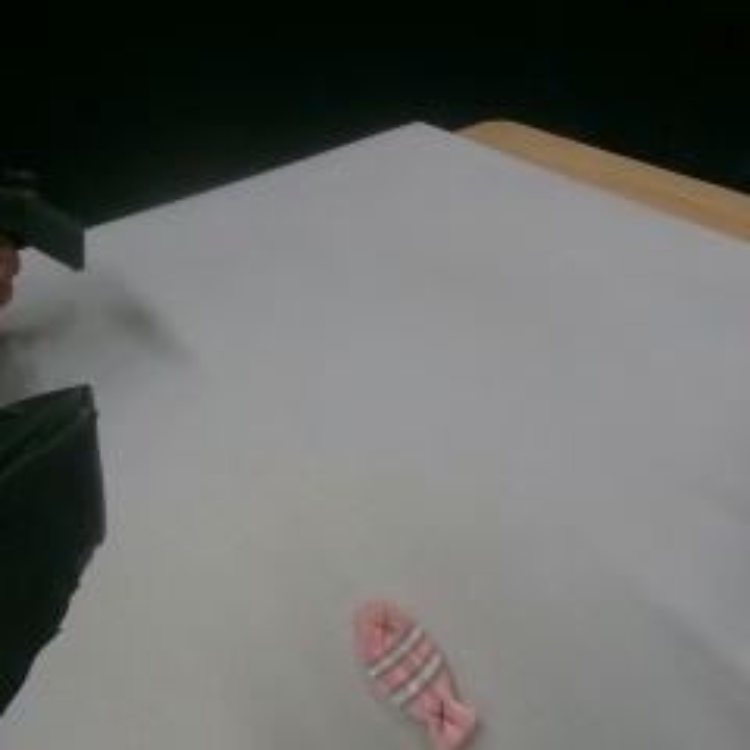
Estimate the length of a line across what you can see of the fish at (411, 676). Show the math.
Real size ≈ 2.2 cm
Endpoints: (383, 696), (441, 657)
Apparent size = sqrt((441 - 383)^2 + (696 - 657)^2) = 70 px
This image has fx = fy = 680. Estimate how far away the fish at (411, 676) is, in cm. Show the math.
Depth = focal length * real size / apparent size = 680 * 2.2 / 70 = 21.4 cm
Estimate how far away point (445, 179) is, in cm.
53.2
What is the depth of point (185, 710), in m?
0.218
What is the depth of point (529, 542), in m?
0.255
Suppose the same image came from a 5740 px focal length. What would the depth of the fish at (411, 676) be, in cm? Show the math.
Depth = focal length * real size / apparent size = 5740 * 2.2 / 70 = 180.4 cm
